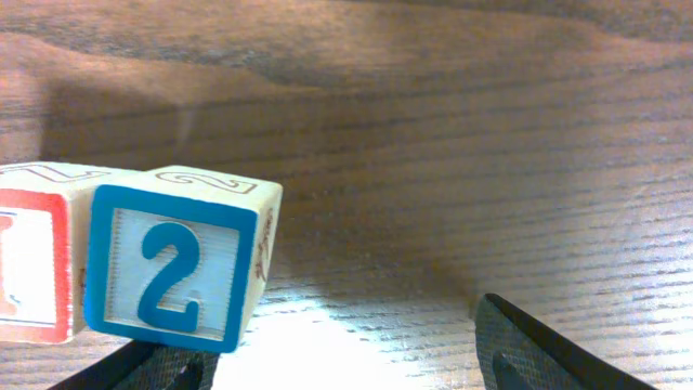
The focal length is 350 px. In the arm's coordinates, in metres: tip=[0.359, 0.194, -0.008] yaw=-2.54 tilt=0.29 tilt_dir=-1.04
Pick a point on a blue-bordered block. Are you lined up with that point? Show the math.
Blue-bordered block: pixel (181, 234)
Spot straight below the gripper: (342, 315)
Error right in the image ≈ -0.029 m
Error up in the image ≈ 0.032 m
Image right, in the arm's axes = (cos(yaw), sin(yaw)) = (cos(-2.54), sin(-2.54)) = (-0.824, -0.566)
Image up, in the arm's axes = (-sin(yaw), cos(yaw)) = (0.566, -0.824)
Move = error right × image right + error up × image up = -0.029 × (-0.824, -0.566) + 0.032 × (0.566, -0.824) = (0.042, -0.010) m
New position = tip + move = (0.359, 0.194) + (0.042, -0.010) = (0.401, 0.184) m
Distance to move = √(0.042² + (-0.010)²) = 0.043 m
Lined up (within 0.02 m)? 0.043 ≥ 0.02, so no
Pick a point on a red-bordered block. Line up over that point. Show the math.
Red-bordered block: pixel (35, 221)
Spot straight below the gripper: (342, 315)
Error right in the image ≈ -0.054 m
Error up in the image ≈ 0.034 m
Image right, in the arm's axes = (cos(yaw), sin(yaw)) = (cos(-2.54), sin(-2.54)) = (-0.824, -0.566)
Image up, in the arm's axes = (-sin(yaw), cos(yaw)) = (0.566, -0.824)
Move = error right × image right + error up × image up = -0.054 × (-0.824, -0.566) + 0.034 × (0.566, -0.824) = (0.064, 0.003) m
New position = tip + move = (0.359, 0.194) + (0.064, 0.003) = (0.423, 0.197) m
Distance to move = √(0.064² + 0.003²) = 0.064 m
Lined up to begin with (within 0.02 m)? 0.064 ≥ 0.02, so no
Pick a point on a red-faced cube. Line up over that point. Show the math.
Red-faced cube: pixel (47, 189)
Spot straight below the gripper: (342, 315)
Error right in the image ≈ -0.053 m
Error up in the image ≈ 0.040 m
Image right, in the arm's axes = (cos(yaw), sin(yaw)) = (cos(-2.54), sin(-2.54)) = (-0.824, -0.566)
Image up, in the arm's axes = (-sin(yaw), cos(yaw)) = (0.566, -0.824)
Move = error right × image right + error up × image up = -0.053 × (-0.824, -0.566) + 0.040 × (0.566, -0.824) = (0.066, -0.003) m
New position = tip + move = (0.359, 0.194) + (0.066, -0.003) = (0.425, 0.191) m
Distance to move = √(0.066² + (-0.003)²) = 0.066 m
Lined up to begin with (within 0.02 m)? 0.066 ≥ 0.02, so no
